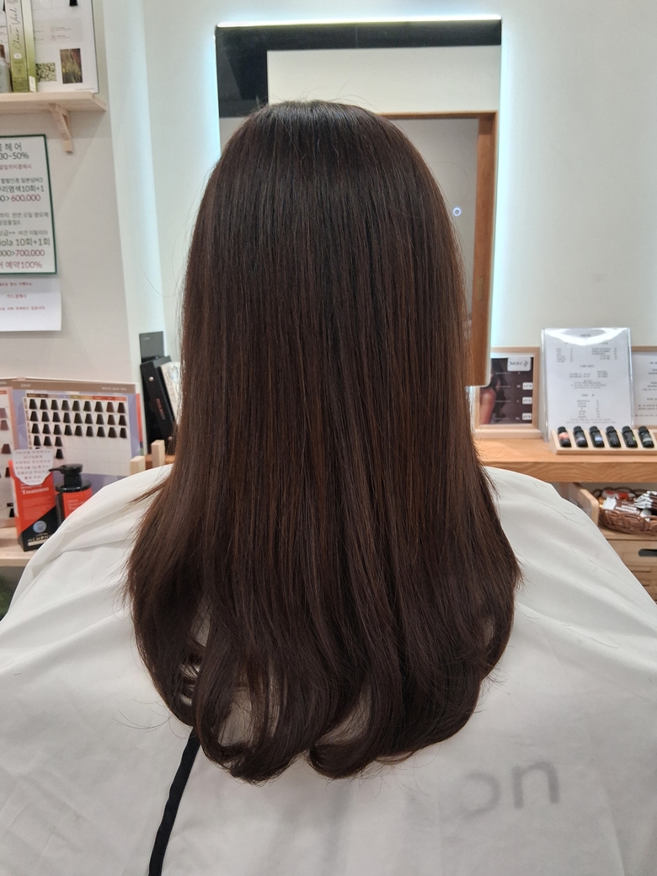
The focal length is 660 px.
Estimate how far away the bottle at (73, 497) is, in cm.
141.0
